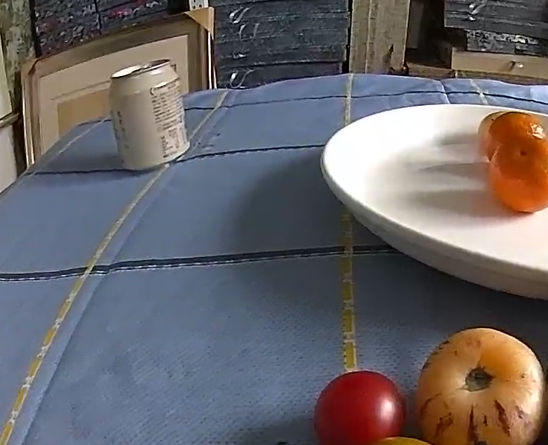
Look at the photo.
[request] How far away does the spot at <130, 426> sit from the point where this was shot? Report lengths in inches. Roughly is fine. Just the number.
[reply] 6
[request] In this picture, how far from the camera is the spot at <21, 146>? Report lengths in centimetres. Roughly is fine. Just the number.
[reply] 140
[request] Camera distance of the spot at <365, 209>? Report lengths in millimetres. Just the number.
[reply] 206
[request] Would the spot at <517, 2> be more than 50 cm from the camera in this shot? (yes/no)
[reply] yes
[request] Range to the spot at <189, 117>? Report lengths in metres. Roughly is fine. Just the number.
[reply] 0.52
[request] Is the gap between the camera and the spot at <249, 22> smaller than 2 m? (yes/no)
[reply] yes
